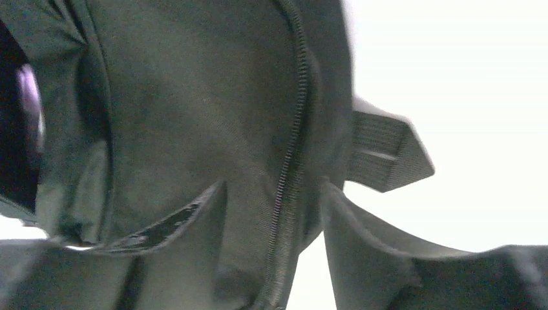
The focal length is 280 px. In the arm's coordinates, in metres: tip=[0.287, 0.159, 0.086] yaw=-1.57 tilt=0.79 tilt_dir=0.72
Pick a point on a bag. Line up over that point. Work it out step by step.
Bag: pixel (194, 97)
Spot straight below the gripper: (301, 168)
Gap right in the image ≈ -0.086 m
Gap up in the image ≈ 0.039 m
Image right, in the arm's axes = (cos(yaw), sin(yaw)) = (cos(-1.57), sin(-1.57)) = (0.001, -1.000)
Image up, in the arm's axes = (-sin(yaw), cos(yaw)) = (1.000, 0.001)
Move = gap right * image right + gap up * image up = -0.086 * (0.001, -1.000) + 0.039 * (1.000, 0.001) = (0.039, 0.086) m
Target = tip + move = (0.287, 0.159) + (0.039, 0.086) = (0.326, 0.245) m
Distance to move = sqrt(0.039^2 + 0.086^2) = 0.094 m
Lined up before the move (within 0.02 m)? 0.094 >= 0.02, so no
